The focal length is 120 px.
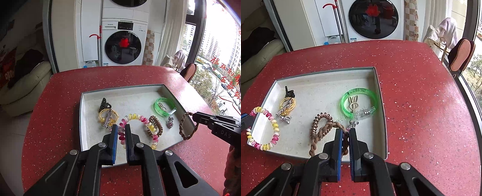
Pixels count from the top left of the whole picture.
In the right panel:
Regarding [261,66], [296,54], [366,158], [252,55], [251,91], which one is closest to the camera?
[366,158]

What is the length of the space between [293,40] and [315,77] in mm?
951

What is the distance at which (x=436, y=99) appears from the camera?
255 mm

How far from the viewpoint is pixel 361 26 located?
1.084 m

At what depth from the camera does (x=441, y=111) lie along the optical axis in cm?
23.4

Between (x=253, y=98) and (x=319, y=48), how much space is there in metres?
0.334

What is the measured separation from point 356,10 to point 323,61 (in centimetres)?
91.5

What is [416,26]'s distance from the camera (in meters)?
1.051

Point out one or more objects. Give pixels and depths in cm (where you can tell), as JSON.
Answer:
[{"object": "red speckled round table", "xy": [416, 86], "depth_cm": 28.6}, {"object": "brown braided hair tie", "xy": [320, 137]}, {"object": "brown spiral tie", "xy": [321, 120]}, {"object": "sofa", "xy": [249, 60], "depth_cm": 74.6}, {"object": "green bangle", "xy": [359, 101]}, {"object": "slipper", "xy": [459, 56]}]

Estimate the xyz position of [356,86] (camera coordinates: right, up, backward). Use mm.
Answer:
(-12, 28, -292)

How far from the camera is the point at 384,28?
1.082 m

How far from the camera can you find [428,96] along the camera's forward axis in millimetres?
261

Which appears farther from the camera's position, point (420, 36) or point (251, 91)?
point (420, 36)

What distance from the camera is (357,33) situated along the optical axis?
3.768ft

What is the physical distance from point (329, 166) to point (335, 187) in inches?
5.39

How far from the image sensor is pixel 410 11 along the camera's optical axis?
37.04 inches

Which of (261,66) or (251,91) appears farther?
(261,66)

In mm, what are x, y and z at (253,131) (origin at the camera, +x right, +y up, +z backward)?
(-247, -76, -187)
